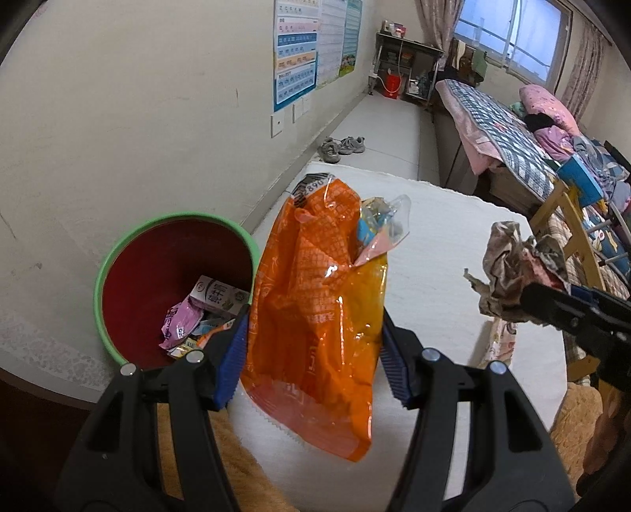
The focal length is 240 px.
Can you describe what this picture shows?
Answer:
Black gripper jaws hold a shiny orange bag above a white-covered table beside a round bin, with a bed and a window in the background.
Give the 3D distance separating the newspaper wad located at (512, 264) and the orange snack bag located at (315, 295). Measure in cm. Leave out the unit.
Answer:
12.5
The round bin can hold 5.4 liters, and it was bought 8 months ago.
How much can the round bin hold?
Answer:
The round bin can hold 5.4 liters.
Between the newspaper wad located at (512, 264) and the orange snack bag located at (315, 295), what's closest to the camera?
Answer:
orange snack bag
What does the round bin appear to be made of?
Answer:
Plastic, by the look of it.
